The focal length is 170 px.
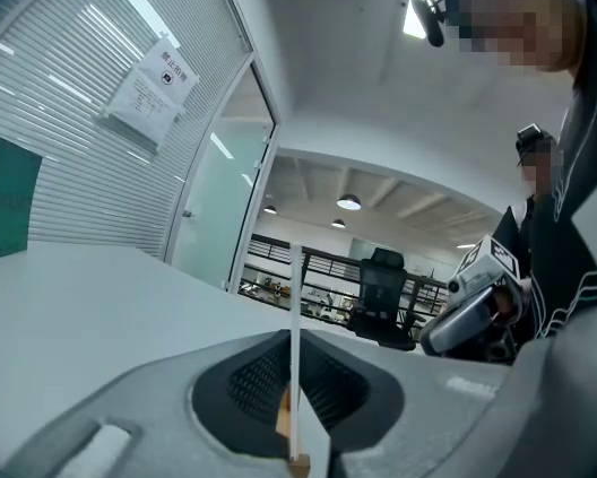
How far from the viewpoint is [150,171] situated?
648 mm

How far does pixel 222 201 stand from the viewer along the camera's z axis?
1816 millimetres

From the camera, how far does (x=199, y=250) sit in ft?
5.964

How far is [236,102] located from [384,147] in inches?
69.47

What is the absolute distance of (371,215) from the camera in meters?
4.592

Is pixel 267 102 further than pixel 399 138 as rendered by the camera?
No

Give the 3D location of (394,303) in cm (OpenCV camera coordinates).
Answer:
(100.1, 66.8, 158.2)

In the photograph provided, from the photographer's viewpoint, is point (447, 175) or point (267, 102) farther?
point (447, 175)

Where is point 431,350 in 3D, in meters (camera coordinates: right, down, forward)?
(0.144, 0.119, 0.135)

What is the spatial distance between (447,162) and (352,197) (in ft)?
6.234

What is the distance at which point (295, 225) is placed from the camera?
464.2 centimetres

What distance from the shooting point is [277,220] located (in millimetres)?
4736

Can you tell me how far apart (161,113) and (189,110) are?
0.678 ft

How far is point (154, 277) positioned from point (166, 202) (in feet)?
1.946

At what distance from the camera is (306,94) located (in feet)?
6.948

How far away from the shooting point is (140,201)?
63.6cm

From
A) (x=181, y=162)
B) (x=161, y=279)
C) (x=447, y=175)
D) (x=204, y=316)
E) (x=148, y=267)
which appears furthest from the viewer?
(x=447, y=175)
